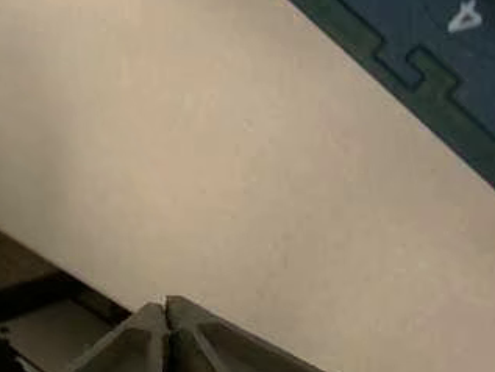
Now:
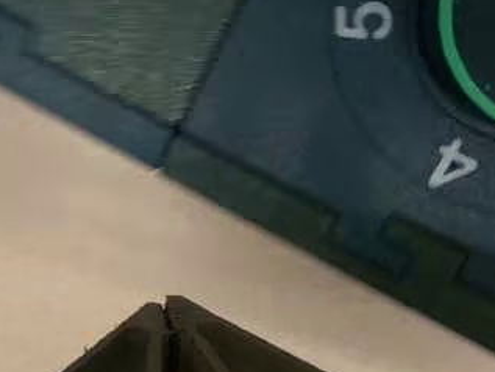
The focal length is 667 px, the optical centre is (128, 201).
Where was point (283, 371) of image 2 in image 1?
on the gripper
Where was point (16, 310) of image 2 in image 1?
out of view
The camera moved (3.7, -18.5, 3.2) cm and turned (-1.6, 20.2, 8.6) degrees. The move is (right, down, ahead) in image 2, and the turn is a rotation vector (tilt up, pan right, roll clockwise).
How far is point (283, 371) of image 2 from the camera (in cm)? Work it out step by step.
In image 1: it moves with the camera, so can't triangulate
Depth ≈ 9.7 cm
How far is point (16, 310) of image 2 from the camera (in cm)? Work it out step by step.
In image 1: out of view, so can't triangulate
Depth ≈ 26.0 cm
